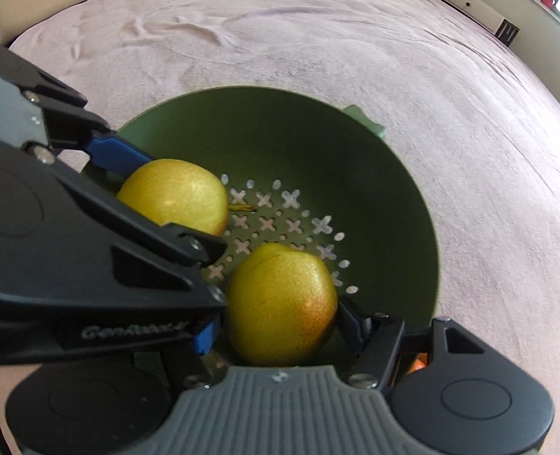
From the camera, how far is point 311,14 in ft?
1.365

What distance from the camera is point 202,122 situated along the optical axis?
171 millimetres

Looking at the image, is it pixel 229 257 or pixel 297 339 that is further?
pixel 229 257

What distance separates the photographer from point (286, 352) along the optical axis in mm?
114

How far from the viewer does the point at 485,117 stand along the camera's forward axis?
1.167ft

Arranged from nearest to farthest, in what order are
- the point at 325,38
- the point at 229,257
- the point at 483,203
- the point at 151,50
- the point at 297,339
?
1. the point at 297,339
2. the point at 229,257
3. the point at 483,203
4. the point at 151,50
5. the point at 325,38

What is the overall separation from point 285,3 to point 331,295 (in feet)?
1.864

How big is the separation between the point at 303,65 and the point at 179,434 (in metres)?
0.373

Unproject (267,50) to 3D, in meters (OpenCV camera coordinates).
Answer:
(-0.018, -0.238, 0.324)

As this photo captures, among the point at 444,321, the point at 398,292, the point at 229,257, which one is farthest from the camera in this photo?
the point at 229,257

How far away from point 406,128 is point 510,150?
226mm

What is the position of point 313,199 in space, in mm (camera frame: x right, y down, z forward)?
(25, -22, 213)

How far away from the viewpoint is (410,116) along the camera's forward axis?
30.5 cm

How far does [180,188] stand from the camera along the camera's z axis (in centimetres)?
13.2

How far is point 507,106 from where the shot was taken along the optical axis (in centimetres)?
41.0

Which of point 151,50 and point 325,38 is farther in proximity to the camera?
point 325,38

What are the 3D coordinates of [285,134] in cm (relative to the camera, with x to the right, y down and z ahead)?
(0.4, -6.4, 18.6)

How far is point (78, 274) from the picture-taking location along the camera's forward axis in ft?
0.122

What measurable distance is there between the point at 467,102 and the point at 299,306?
46.7cm

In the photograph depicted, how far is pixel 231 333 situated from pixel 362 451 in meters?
0.094

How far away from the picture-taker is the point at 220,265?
0.193 metres

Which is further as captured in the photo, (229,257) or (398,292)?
(229,257)

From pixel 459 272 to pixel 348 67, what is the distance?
0.293 metres
